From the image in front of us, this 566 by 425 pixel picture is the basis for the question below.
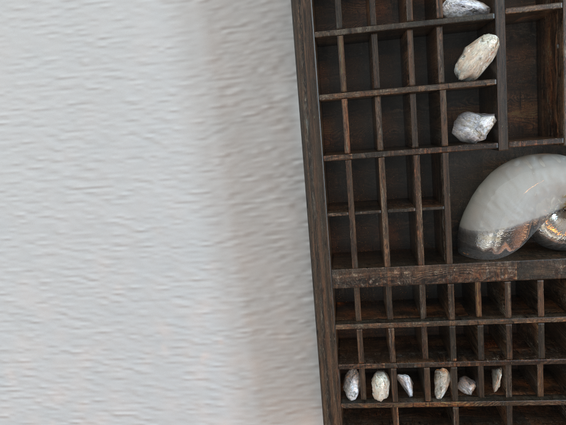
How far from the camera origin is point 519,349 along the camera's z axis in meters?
0.41

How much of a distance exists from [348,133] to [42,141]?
11.0 inches

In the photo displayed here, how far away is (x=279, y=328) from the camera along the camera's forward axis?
0.48m

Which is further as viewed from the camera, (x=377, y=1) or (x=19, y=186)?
(x=19, y=186)

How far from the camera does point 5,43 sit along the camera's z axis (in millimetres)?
476

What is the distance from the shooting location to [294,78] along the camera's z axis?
0.45 m

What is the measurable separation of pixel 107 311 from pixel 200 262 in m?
0.10

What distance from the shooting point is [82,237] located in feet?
1.60

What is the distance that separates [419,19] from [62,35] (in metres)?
0.30

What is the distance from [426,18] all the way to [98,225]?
32cm

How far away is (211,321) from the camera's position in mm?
484

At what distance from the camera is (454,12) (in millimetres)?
368

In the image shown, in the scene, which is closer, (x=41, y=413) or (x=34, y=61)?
(x=34, y=61)

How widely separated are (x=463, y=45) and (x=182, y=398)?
0.38 m

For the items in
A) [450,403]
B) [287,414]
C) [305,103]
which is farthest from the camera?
[287,414]

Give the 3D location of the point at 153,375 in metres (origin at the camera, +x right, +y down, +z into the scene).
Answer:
(-0.12, 0.15, 0.50)

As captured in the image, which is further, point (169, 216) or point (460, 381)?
point (169, 216)

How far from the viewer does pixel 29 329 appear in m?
0.51

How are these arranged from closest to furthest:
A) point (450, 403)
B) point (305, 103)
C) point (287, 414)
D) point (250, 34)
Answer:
point (305, 103) < point (450, 403) < point (250, 34) < point (287, 414)

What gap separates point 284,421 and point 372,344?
0.11 m

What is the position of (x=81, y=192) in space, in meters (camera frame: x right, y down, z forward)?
(-0.18, -0.02, 0.48)

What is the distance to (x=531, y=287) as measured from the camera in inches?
15.7

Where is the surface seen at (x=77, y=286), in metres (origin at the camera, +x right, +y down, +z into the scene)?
(-0.19, 0.07, 0.49)
